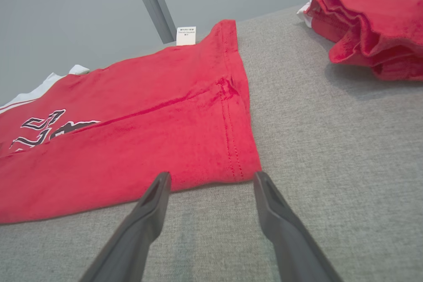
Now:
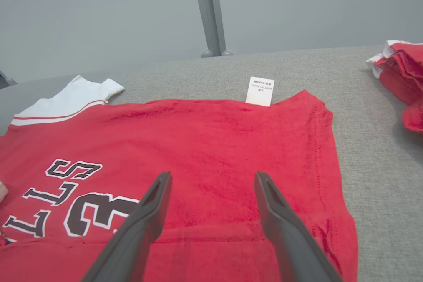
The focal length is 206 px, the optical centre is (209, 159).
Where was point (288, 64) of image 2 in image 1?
hidden
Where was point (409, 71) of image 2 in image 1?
[330, 8]
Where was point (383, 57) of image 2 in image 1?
[310, 4]
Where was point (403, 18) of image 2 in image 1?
out of view
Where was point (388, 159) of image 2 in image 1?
[321, 99]
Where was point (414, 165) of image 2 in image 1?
[347, 99]
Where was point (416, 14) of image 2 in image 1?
out of view
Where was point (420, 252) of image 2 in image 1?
[359, 183]
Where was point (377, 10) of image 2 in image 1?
out of view
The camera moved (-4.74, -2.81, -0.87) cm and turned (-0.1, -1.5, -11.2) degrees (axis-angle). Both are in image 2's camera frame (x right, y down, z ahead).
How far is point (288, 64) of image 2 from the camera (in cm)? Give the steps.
Same point in image 1: hidden, so can't triangulate
Depth by eye ≈ 28.4 cm
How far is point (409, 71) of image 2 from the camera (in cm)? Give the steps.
Same point in image 1: (330, 8)
Lens distortion: too large to triangulate
Depth by eye ≈ 17.2 cm
